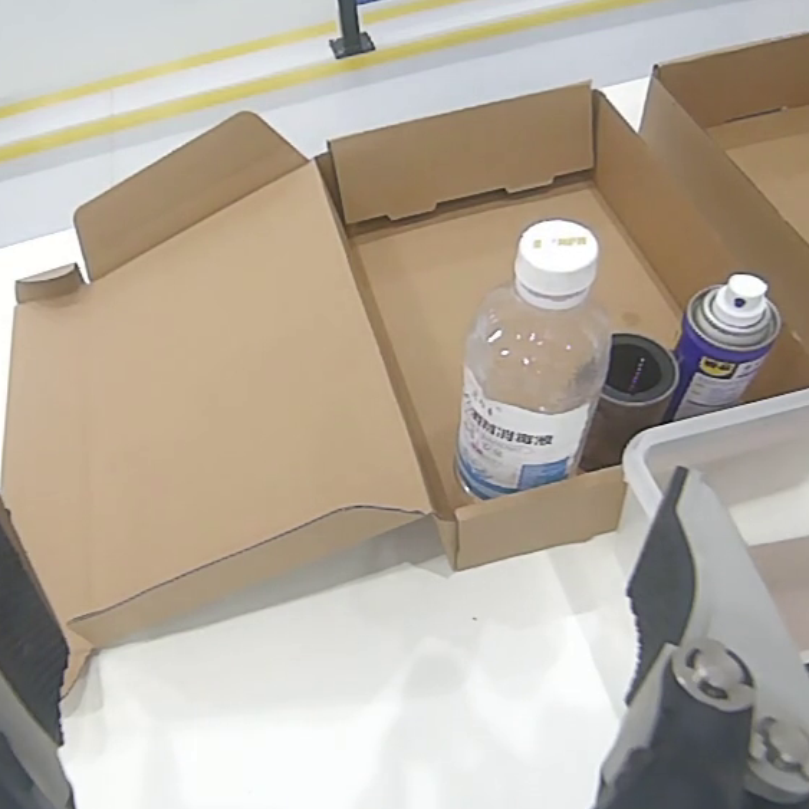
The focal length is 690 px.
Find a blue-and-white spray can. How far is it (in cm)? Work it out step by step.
Location: (727, 328)
Edges: (681, 339), (763, 359)
Size in pixels = sqrt((763 - 681)^2 + (359 - 339)^2) = 84 px
Actual size ≈ 3.9 cm
Depth = focal length * actual size / size in pixels = 690 * 3.9 / 84 = 32.0 cm
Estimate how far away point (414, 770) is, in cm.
33.5
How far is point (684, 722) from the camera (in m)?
0.078
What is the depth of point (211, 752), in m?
0.352
